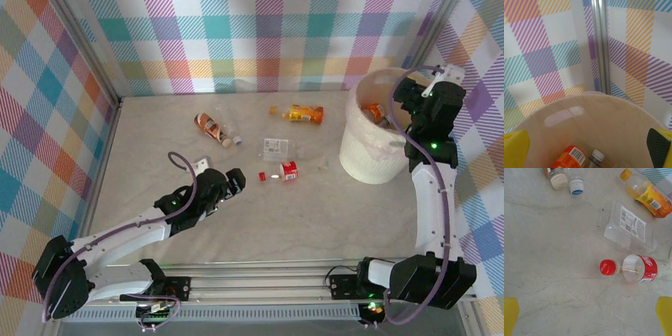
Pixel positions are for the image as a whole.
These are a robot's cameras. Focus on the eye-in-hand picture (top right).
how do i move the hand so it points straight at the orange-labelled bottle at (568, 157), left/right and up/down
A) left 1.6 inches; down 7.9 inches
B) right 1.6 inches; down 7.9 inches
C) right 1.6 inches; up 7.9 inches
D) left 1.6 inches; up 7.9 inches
A
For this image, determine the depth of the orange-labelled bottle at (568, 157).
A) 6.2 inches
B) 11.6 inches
B
